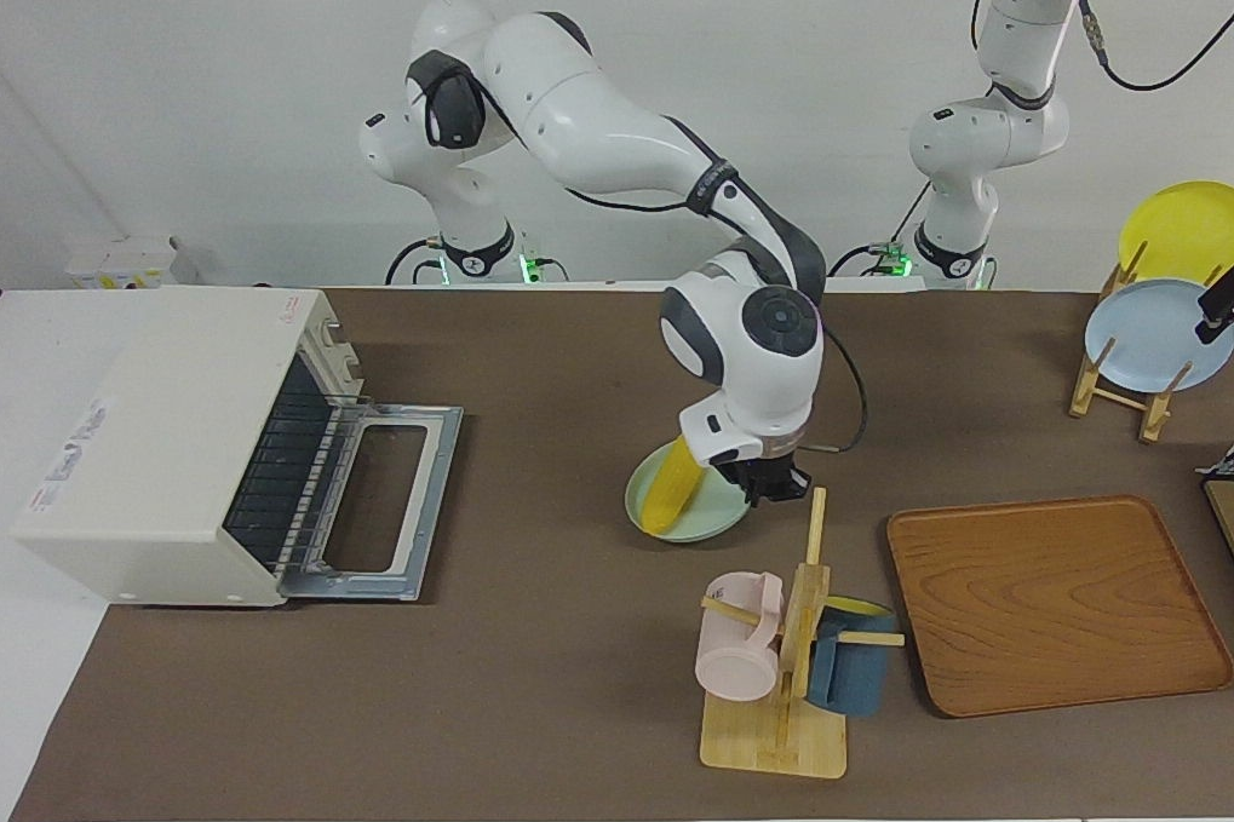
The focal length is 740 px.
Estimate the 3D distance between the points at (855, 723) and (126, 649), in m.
0.856
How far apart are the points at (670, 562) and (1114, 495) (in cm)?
61.5
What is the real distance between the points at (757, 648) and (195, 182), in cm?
181.7
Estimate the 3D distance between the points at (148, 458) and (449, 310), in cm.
50.8
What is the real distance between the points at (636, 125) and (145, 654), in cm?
82.7
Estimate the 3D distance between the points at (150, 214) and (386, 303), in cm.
105.6
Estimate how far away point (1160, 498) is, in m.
1.023
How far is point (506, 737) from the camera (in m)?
0.830
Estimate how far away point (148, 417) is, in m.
0.822
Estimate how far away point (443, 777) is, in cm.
80.3
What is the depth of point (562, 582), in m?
0.940
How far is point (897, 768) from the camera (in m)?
0.817
